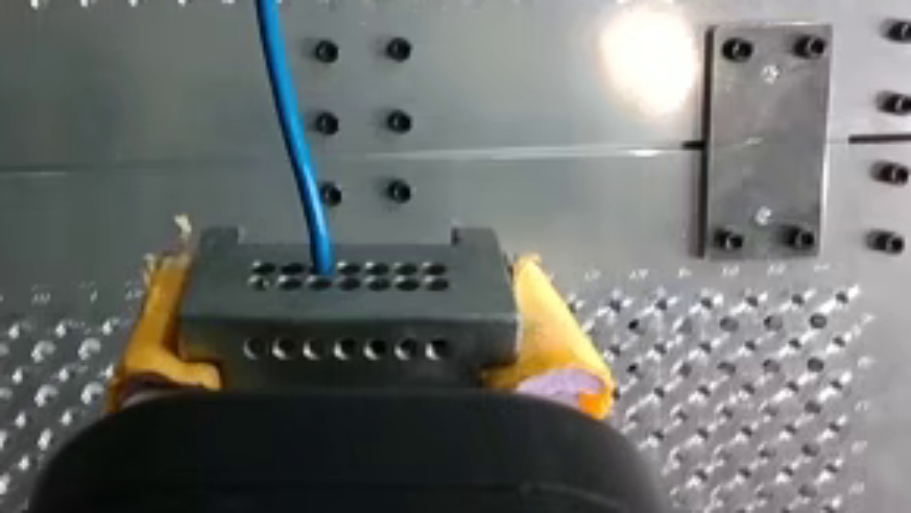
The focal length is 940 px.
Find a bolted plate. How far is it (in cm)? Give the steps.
Position in the image: (765, 139)
Edge pixels: (759, 257), (769, 25)
Apparent size = √((769 − 759)² + (257 − 25)²) = 232 px
Real size ≈ 9.9 cm
Depth = focal length × real size ÷ apparent size = 940 × 9.9 ÷ 232 = 40.1 cm
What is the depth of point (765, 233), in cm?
40.6
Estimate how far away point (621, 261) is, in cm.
41.2
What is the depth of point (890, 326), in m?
0.419
